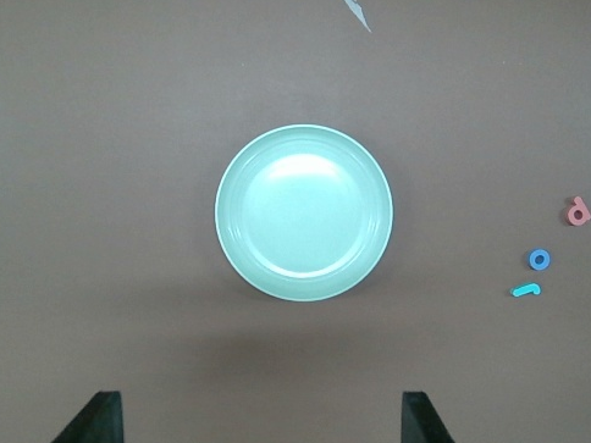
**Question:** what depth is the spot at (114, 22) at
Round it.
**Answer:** Somewhere near 53 centimetres.

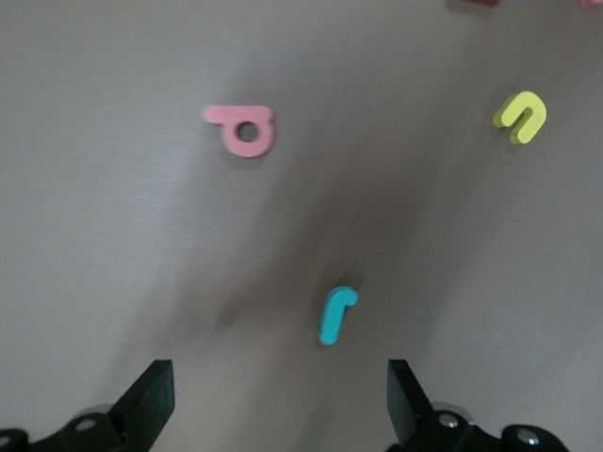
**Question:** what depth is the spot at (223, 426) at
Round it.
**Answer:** Somewhere near 21 centimetres.

